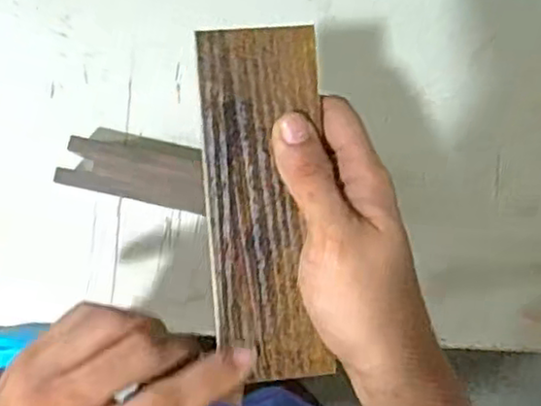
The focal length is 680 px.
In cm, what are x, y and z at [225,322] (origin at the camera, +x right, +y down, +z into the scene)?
(-2.2, 6.0, 34.0)

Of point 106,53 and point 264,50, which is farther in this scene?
point 106,53

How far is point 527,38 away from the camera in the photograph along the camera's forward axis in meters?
0.666

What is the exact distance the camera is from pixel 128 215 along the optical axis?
26.12 inches

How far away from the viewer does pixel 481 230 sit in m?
0.690

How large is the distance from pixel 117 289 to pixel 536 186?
42.4 centimetres

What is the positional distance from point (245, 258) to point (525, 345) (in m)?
0.437

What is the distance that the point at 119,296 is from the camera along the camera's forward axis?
65.5 cm

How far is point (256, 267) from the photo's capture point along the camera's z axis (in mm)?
340

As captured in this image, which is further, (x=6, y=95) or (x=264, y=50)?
(x=6, y=95)

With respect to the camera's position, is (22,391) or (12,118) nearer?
(22,391)

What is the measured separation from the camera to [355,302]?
1.007 ft

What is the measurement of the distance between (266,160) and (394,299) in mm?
91

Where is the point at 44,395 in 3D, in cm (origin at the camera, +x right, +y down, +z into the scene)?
(-10.8, 9.2, 32.3)

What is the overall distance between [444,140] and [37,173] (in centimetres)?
40.4

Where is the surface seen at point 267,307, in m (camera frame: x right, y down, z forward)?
(-0.001, 0.053, 0.343)

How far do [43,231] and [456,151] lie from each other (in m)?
0.417

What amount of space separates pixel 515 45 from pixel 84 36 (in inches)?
16.57

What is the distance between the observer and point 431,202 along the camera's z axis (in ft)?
2.278

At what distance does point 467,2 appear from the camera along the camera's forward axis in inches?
26.86

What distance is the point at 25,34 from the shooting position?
66.4 centimetres
